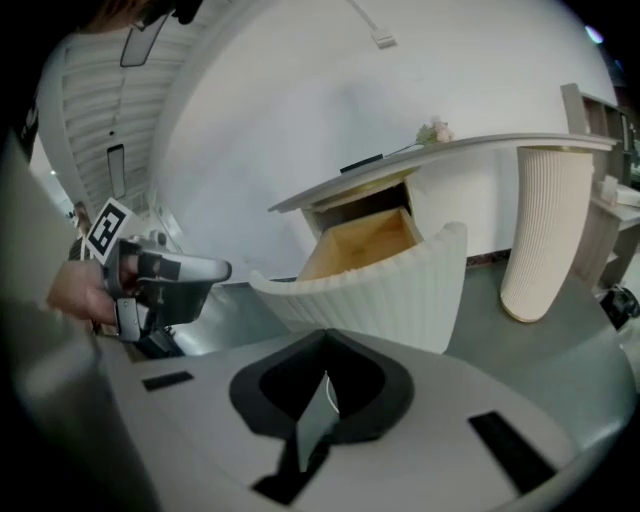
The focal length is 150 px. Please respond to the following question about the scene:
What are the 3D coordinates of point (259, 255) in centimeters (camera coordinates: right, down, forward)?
(-63.6, 1.4, 141.2)

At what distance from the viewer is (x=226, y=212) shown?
1.252m

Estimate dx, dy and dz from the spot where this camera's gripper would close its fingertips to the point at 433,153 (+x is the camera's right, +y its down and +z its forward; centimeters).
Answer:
(18.3, -21.5, 7.7)

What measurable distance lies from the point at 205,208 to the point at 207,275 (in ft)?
5.703

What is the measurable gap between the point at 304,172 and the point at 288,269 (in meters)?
0.857

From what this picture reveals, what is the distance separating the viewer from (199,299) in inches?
6.33

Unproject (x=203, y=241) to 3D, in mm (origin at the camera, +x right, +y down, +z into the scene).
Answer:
(-1631, -170, 1716)

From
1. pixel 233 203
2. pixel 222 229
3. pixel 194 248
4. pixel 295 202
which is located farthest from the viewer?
pixel 194 248

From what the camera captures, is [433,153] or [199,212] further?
[199,212]

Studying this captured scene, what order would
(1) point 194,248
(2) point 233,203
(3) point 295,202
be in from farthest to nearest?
(1) point 194,248 → (2) point 233,203 → (3) point 295,202

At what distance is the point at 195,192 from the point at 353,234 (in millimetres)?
1794

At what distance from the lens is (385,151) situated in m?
0.633

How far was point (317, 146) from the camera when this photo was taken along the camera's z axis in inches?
28.45

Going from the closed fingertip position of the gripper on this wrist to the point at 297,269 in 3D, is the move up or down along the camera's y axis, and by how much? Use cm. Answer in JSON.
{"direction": "down", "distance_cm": 8.6}

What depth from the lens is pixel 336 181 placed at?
226 mm

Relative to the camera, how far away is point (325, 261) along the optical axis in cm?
34.9

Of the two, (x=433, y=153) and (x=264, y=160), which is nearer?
(x=433, y=153)

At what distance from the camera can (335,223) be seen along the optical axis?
471 mm

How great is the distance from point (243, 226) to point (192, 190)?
829 mm

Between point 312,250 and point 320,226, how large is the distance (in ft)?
2.318

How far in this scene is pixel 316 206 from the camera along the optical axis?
14.76 inches

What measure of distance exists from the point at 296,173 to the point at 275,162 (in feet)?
0.545

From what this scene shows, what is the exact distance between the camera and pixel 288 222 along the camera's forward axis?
1.077 meters

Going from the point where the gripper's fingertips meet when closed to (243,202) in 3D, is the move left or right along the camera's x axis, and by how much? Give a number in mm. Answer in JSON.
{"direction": "left", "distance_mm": 654}

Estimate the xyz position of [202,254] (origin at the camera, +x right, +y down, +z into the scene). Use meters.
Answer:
(-1.861, 0.007, 1.940)

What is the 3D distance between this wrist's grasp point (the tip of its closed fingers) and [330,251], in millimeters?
294

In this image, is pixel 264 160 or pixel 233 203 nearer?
pixel 264 160
